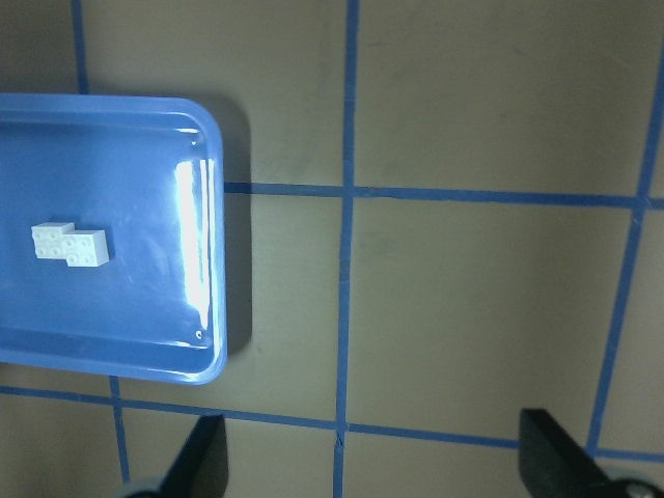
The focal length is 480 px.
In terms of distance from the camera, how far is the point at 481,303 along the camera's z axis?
17.01 inches

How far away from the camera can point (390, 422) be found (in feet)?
1.571

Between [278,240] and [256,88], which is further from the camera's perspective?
[278,240]

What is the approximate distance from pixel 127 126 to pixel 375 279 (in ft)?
0.872

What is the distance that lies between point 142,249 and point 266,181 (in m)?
0.144

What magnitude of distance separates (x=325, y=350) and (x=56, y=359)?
0.272 m

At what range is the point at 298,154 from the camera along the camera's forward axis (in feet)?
1.385

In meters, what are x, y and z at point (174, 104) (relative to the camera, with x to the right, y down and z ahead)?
(-0.130, -0.119, 0.395)

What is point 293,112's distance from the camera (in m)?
0.413

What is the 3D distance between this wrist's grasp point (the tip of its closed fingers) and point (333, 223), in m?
0.286

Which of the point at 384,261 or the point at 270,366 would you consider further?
the point at 270,366

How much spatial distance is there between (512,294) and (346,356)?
16.4 cm

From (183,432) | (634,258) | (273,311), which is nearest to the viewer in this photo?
(634,258)

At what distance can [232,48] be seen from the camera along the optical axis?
407 mm

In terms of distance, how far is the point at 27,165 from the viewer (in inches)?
18.36

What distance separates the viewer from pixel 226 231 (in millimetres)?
452

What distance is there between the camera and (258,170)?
432mm

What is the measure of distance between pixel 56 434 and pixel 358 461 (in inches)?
13.72

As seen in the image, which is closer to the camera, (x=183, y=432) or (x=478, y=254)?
(x=478, y=254)

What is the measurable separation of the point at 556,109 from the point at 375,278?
8.04 inches

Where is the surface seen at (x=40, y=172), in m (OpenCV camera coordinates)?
(-0.284, -0.074, 0.466)

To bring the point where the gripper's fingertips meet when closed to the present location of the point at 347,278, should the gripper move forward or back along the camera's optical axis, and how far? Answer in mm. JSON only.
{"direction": "forward", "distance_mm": 286}

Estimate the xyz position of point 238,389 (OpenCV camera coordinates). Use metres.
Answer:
(-0.099, 0.145, 0.497)

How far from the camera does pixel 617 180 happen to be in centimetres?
38.7

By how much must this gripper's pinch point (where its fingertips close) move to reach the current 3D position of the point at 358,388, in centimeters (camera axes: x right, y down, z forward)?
(1.2, 7.9, 31.4)

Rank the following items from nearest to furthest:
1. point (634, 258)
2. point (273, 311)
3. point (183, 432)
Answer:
point (634, 258)
point (273, 311)
point (183, 432)

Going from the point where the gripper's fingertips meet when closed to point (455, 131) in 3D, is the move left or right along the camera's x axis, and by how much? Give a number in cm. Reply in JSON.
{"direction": "right", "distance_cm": 8.8}
